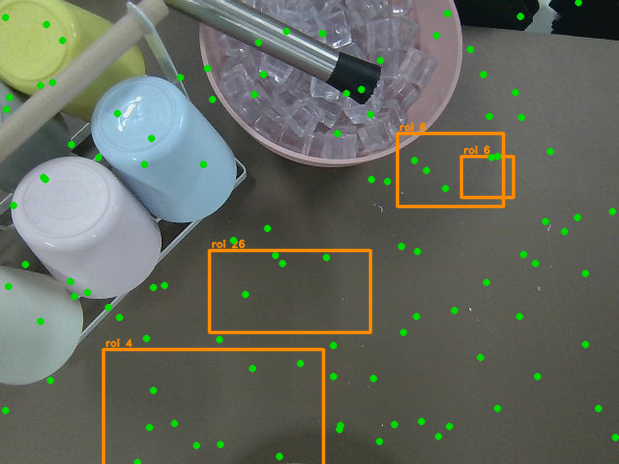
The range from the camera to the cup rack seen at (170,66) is 294 mm.
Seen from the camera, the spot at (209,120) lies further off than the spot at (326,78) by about 75 mm.
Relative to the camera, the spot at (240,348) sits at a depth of 395 mm.
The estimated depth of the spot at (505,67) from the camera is 452 mm.
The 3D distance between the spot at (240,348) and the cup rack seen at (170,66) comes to 235 mm.
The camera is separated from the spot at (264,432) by 388 mm.
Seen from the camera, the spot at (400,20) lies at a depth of 382 mm.
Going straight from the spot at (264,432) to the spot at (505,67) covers 418 mm.
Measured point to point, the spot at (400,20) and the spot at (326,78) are 97 mm apart.
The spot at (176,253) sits 401 mm from the camera.
